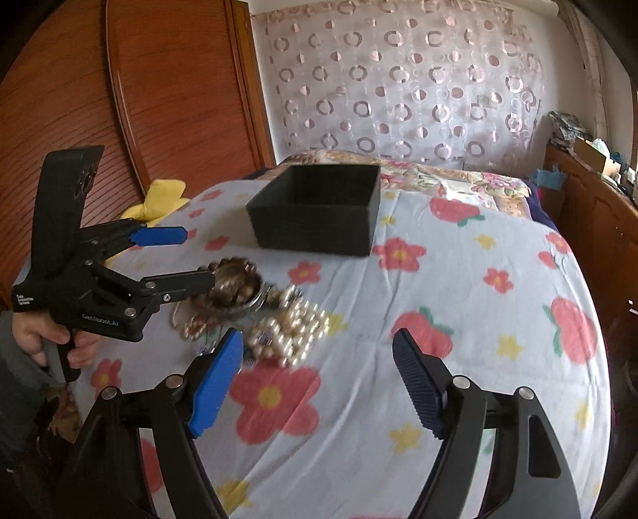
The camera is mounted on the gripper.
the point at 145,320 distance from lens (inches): 4.4
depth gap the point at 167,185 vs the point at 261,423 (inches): 18.3
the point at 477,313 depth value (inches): 6.8
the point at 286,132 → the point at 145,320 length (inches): 92.4
